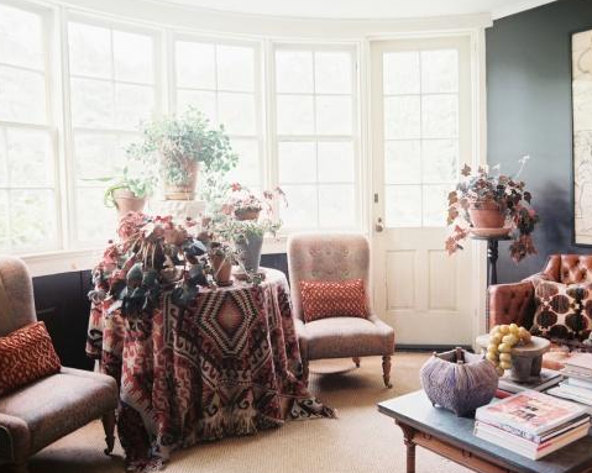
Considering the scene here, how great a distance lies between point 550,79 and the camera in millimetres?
4012

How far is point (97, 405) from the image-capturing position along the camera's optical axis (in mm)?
2700

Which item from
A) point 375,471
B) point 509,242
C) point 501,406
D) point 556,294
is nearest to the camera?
point 501,406

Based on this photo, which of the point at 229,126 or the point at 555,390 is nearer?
the point at 555,390

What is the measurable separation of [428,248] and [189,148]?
7.16ft

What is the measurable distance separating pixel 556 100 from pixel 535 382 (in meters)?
2.41

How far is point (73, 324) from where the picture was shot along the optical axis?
3678 millimetres

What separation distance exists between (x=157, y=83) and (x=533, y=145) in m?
2.92

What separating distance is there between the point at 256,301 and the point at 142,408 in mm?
809

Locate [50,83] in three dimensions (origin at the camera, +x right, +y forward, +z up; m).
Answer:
(-1.64, 3.74, 1.03)

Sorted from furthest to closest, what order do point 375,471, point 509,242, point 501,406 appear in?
point 509,242, point 375,471, point 501,406

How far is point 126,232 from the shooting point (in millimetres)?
2987

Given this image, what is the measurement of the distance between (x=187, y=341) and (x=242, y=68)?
2.50m

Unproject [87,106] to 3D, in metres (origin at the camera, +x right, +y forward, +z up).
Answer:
(-1.46, 3.90, 0.91)

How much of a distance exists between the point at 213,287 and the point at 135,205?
0.97 m

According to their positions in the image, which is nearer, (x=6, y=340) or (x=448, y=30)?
(x=6, y=340)

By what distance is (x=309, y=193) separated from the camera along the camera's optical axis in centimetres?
467

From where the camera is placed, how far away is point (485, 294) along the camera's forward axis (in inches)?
177

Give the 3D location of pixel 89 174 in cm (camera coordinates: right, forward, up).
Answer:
(-145, 392, 44)

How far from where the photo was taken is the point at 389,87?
466cm

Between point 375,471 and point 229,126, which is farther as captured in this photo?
point 229,126

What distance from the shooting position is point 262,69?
4532 millimetres

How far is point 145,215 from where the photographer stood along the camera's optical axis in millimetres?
3065
